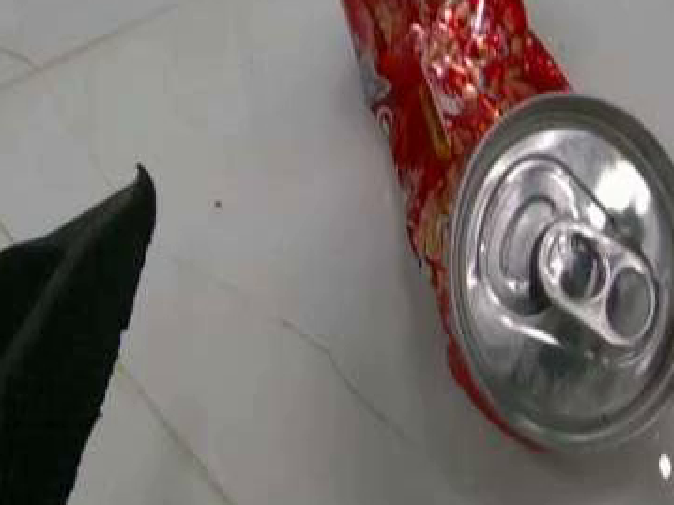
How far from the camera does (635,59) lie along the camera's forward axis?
18.8 cm

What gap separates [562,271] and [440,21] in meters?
0.064

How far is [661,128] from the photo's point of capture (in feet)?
0.571

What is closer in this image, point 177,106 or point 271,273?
point 271,273

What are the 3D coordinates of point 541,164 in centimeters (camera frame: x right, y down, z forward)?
(4.6, -1.5, 13.4)

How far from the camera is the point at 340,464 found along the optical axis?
5.90 inches

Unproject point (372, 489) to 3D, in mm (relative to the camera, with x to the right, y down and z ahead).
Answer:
(9, 41, 145)

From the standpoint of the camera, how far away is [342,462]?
0.492ft

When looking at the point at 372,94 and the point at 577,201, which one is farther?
the point at 372,94

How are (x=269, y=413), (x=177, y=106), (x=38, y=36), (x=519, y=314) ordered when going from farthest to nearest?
(x=38, y=36), (x=177, y=106), (x=269, y=413), (x=519, y=314)

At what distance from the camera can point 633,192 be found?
0.437 feet

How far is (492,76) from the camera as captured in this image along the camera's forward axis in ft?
0.522

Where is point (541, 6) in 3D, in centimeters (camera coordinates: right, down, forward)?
(7.3, -6.6, 21.0)

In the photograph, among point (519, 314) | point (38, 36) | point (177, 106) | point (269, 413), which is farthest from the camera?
point (38, 36)

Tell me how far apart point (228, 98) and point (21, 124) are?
3.46 inches

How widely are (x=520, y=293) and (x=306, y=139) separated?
94 mm

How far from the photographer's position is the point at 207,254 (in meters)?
0.189

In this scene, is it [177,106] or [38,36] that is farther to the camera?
[38,36]

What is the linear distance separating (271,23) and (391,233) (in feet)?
0.320

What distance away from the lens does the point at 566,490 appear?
0.135 meters

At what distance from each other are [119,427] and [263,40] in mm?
121

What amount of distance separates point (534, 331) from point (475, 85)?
0.054m

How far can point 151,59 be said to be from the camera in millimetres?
244
